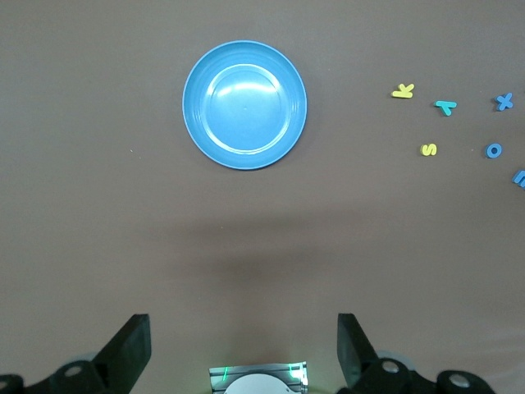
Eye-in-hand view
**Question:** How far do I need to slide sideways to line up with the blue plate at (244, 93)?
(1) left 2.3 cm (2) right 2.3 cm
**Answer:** (1)

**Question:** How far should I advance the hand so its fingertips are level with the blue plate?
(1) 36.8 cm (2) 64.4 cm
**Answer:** (1)

